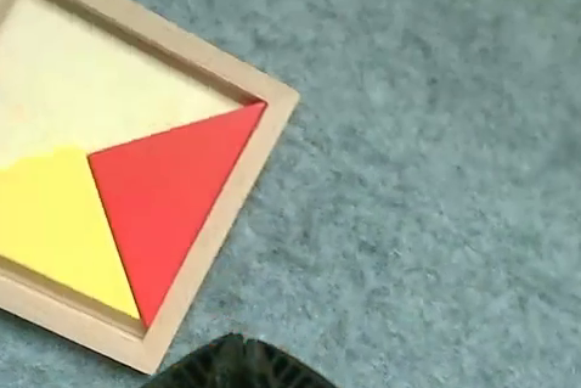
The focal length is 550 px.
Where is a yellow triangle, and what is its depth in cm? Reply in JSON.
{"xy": [33, 211], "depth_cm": 19.8}
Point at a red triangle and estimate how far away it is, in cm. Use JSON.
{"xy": [161, 180], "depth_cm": 20.3}
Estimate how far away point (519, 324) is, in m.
0.230
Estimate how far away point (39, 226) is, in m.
0.198
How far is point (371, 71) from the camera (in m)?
0.224
